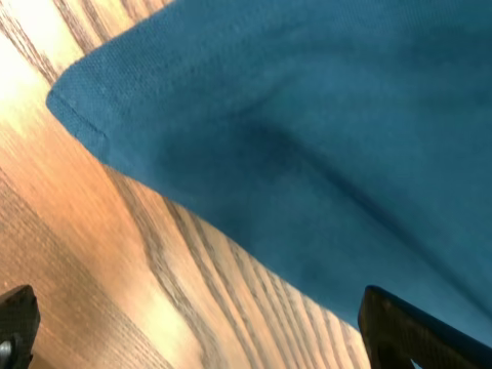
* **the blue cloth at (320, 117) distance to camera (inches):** 5.1
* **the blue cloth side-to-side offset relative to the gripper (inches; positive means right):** +1.9
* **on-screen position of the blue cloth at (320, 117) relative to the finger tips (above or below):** above
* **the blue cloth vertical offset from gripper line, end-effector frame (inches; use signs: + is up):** +1.5
